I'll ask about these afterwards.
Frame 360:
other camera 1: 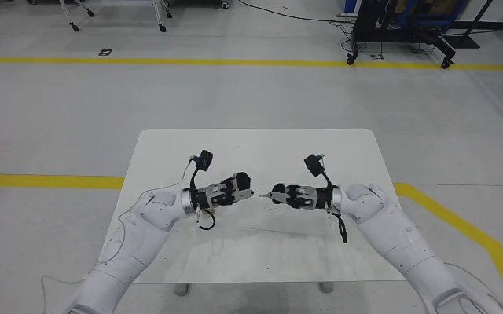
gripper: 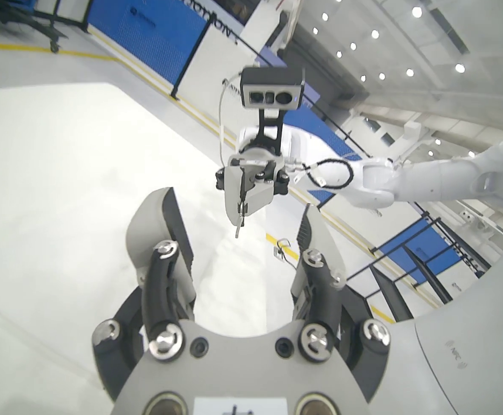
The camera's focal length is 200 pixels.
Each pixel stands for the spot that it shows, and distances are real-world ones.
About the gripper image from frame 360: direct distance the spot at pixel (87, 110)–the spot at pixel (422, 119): 6.33 m.
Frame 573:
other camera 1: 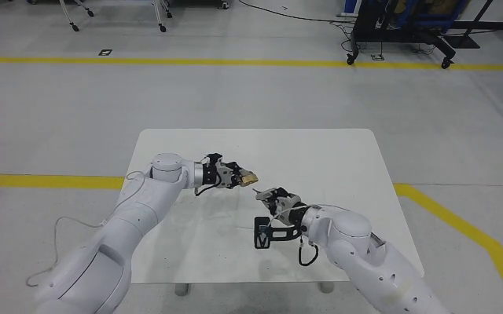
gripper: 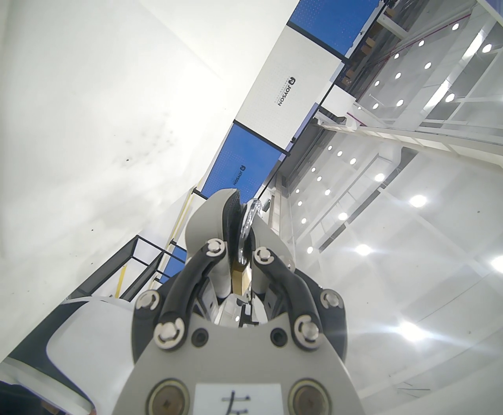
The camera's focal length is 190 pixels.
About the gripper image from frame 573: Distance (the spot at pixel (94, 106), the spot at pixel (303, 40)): 3.21 m.
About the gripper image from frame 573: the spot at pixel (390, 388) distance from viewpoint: 5.00 m.
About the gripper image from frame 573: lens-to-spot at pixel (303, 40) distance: 2.37 m.
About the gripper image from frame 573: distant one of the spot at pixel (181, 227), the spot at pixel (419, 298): The spot at pixel (419, 298).
